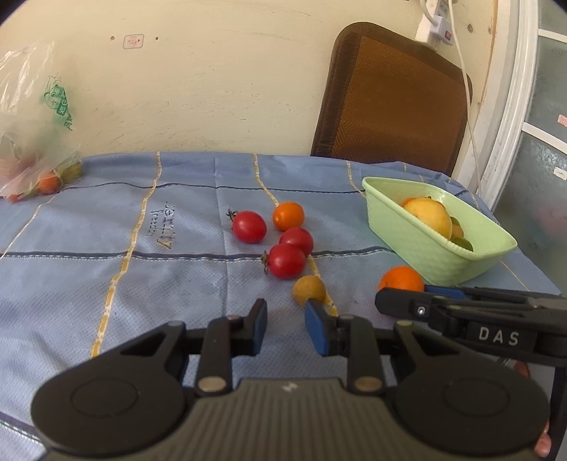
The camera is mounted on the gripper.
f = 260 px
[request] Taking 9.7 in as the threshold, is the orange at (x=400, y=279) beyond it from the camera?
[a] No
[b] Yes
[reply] a
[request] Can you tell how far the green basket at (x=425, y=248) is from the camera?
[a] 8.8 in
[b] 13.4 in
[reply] a
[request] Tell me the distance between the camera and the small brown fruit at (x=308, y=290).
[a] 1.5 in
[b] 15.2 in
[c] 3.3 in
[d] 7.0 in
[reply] d
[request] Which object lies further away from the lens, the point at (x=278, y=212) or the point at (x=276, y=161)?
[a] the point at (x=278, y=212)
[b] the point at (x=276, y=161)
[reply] b
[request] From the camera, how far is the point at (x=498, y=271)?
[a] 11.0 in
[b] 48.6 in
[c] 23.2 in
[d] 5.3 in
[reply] a
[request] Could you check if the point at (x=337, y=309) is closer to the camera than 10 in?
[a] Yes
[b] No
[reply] a
